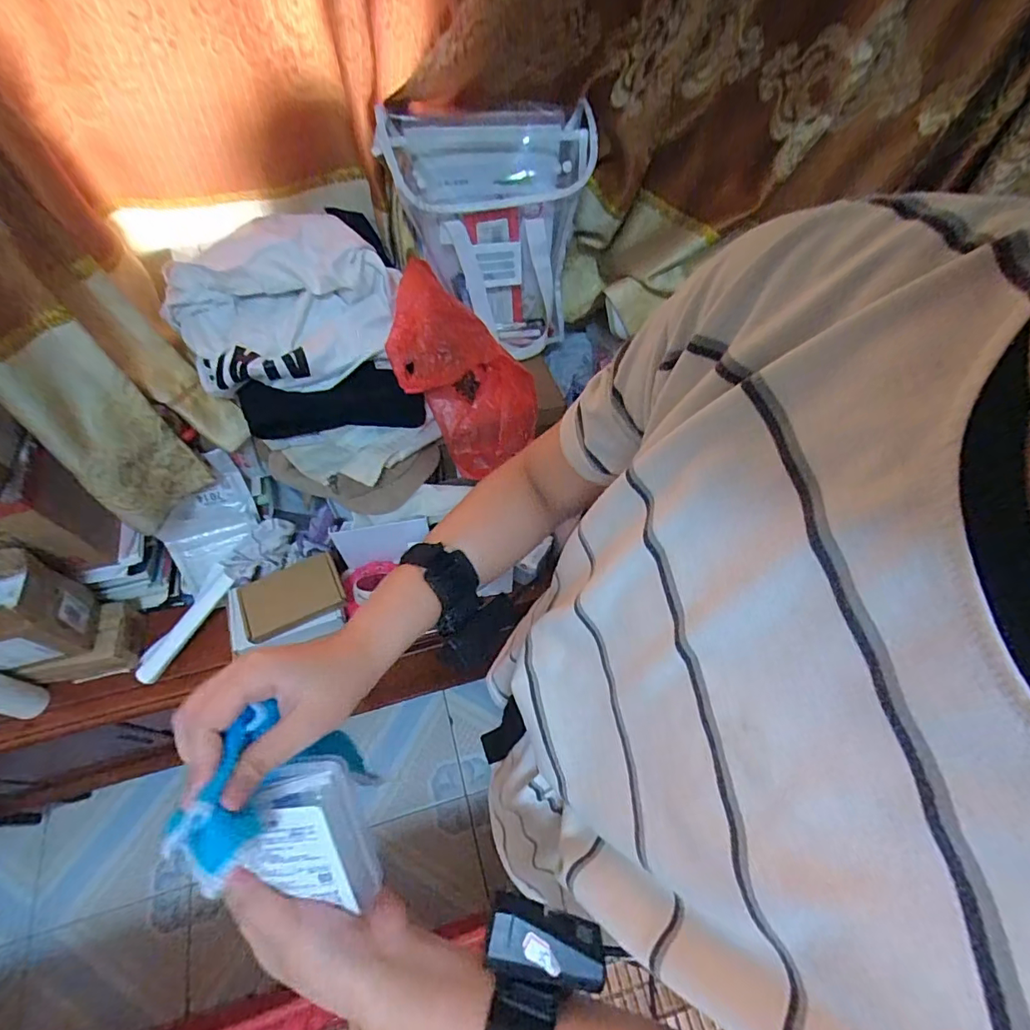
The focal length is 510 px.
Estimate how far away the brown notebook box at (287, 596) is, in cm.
72.3
